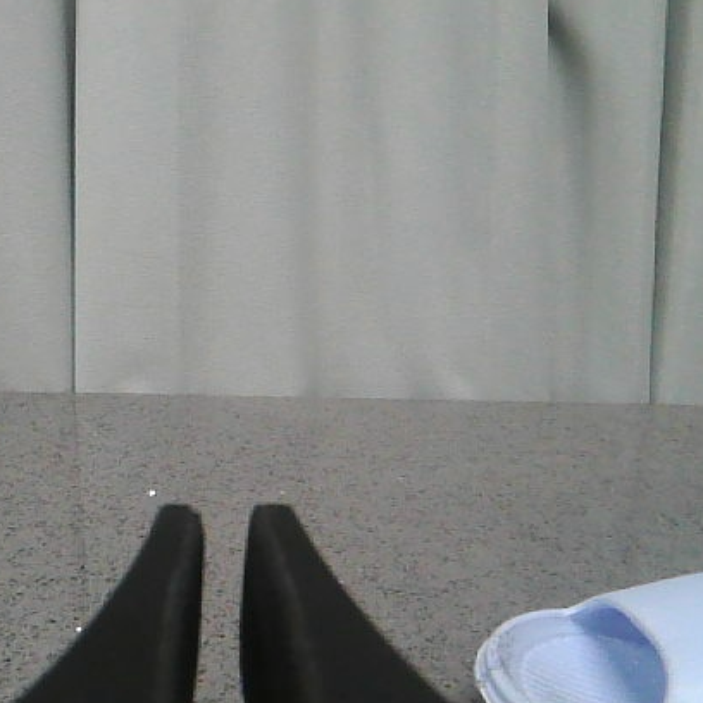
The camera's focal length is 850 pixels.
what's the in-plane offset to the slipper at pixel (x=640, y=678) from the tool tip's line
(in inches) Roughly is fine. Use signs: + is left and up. [-5, -5]
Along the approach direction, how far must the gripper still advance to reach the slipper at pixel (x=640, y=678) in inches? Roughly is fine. 4
